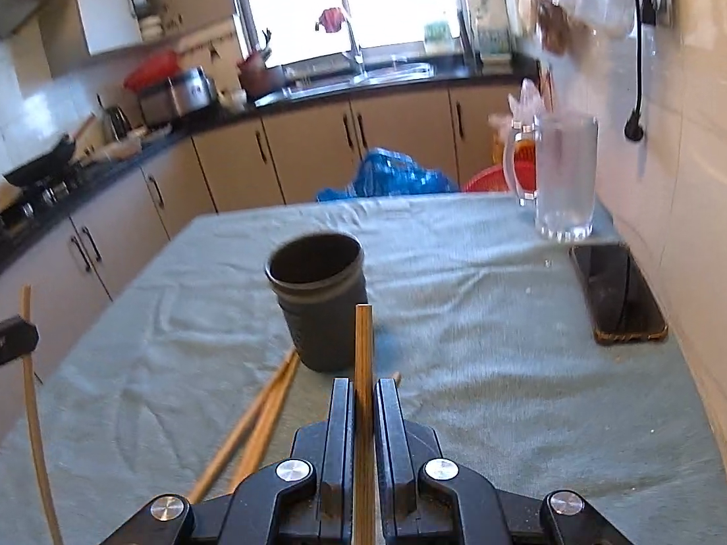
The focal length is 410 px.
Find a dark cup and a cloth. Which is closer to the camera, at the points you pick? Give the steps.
Dark cup: pixel (325, 324), depth ≈ 32.6 cm
Cloth: pixel (483, 322), depth ≈ 37.6 cm
Depths: 32.6 < 37.6
Closer to the camera: dark cup
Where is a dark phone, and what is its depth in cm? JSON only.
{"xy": [625, 312], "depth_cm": 33.1}
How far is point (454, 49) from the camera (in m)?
1.671
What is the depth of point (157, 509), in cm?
6.2
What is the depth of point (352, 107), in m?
1.411
